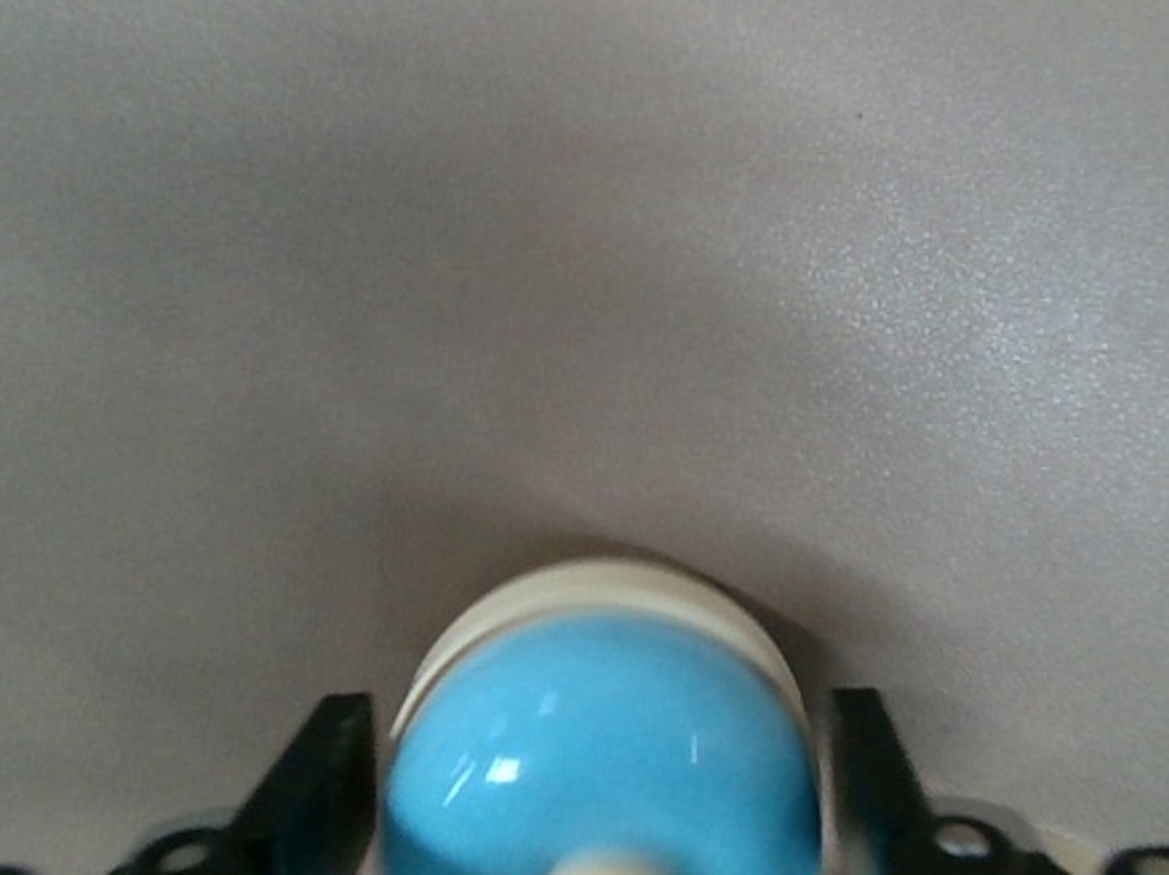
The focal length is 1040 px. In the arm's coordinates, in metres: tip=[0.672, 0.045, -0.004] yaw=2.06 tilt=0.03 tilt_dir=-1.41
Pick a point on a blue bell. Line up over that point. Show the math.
Blue bell: pixel (601, 798)
Going straight down, the gripper lands at: (600, 729)
Offset right in the image ≈ 0.004 m
Offset up in the image ≈ 0.012 m, after correcting for the viewing angle (in raw pixels, the point is below the landing spot)
Image right, in the arm's axes = (cos(yaw), sin(yaw)) = (cos(2.06), sin(2.06)) = (-0.470, 0.883)
Image up, in the arm's axes = (-sin(yaw), cos(yaw)) = (-0.883, -0.470)
Move = offset right × image right + offset up × image up = 0.004 × (-0.470, 0.883) + 0.012 × (-0.883, -0.470) = (-0.012, -0.002) m
New position = tip + move = (0.672, 0.045) + (-0.012, -0.002) = (0.660, 0.043) m
Length of the move = √((-0.012)² + (-0.002)²) = 0.012 m
Lined up already (within 0.02 m)? 0.012 < 0.02, so yes
